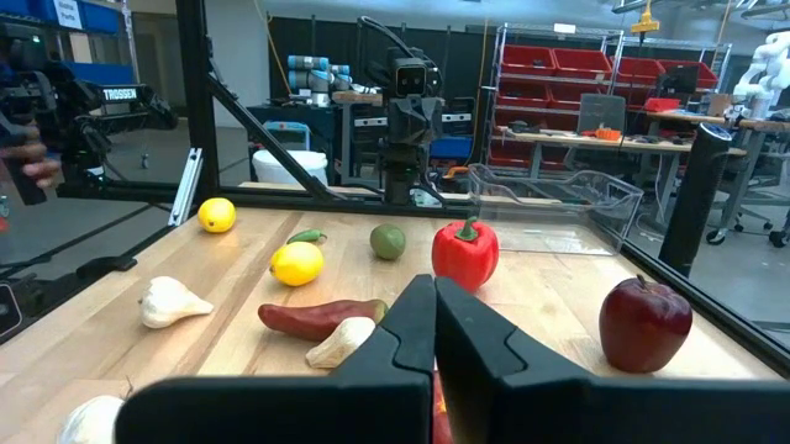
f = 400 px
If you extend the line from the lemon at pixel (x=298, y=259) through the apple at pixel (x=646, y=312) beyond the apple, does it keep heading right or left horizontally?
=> right
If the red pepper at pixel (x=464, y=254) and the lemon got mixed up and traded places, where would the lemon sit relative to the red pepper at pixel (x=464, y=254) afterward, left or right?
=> right
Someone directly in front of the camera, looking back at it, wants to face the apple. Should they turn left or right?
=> left
